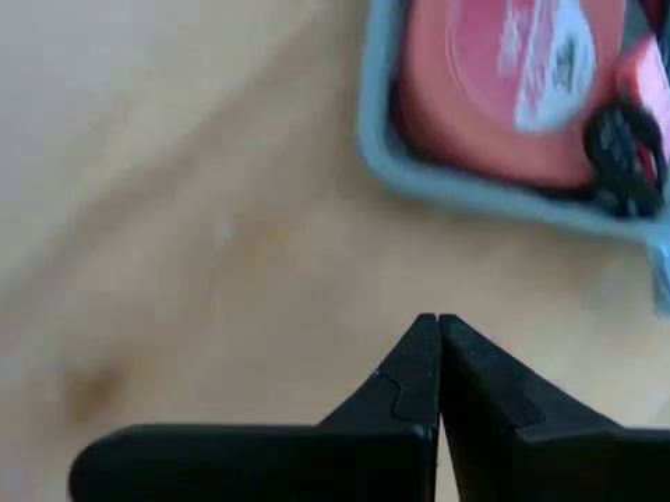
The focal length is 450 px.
range the red tape measure near (518, 77) to the spot at pixel (609, 151) ... 3.2 centimetres.
closer one (the spot at pixel (649, 405), the red tape measure near (518, 77)) ... The red tape measure near (518, 77).
the spot at pixel (564, 109) depth from viewpoint ... 11.4 centimetres.
